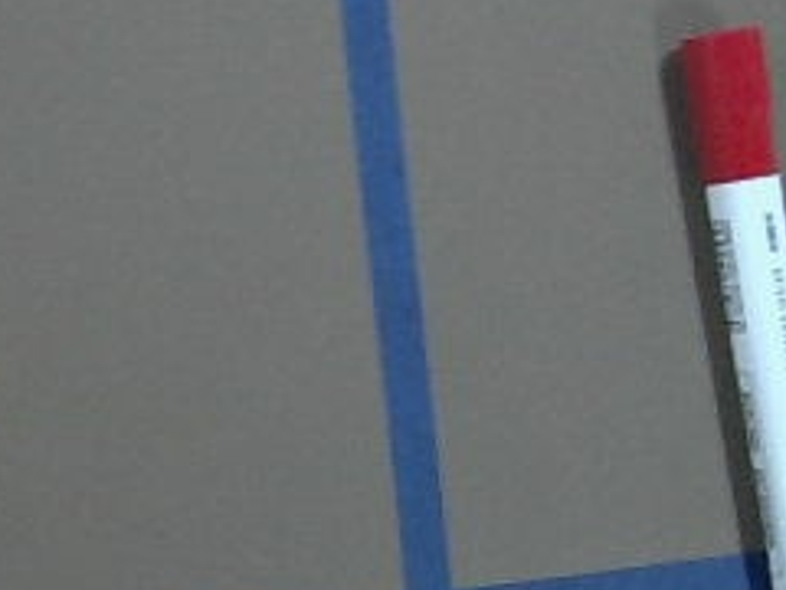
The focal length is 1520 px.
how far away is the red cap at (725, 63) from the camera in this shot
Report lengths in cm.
31.1 cm
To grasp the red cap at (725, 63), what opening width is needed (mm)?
17 mm
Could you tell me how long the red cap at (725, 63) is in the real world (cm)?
3.1 cm
